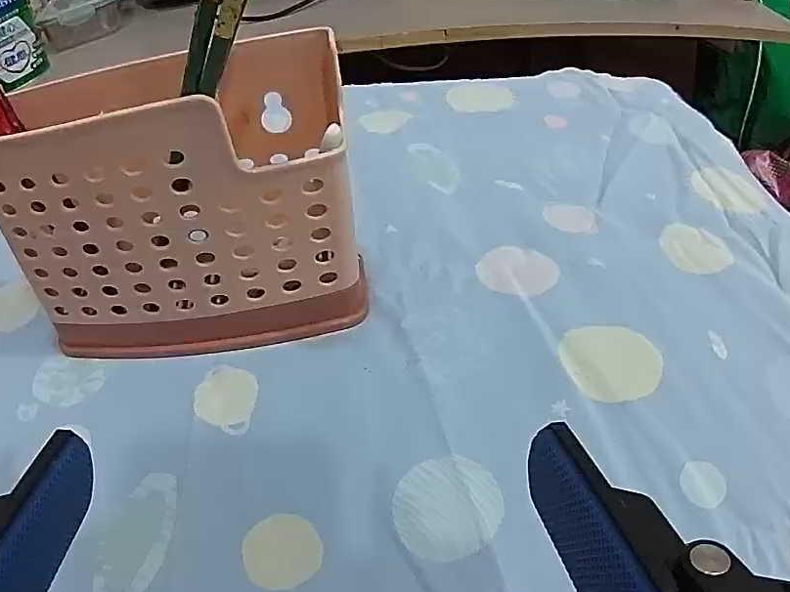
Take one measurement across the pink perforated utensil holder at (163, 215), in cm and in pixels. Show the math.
Actual size ≈ 15.9 cm
Edge pixels: (141, 61), (187, 354)
Size in the image = √((187 − 141)² + (354 − 61)²) = 297 px
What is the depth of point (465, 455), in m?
0.250
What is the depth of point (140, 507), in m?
0.255
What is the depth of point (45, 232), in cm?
28.3
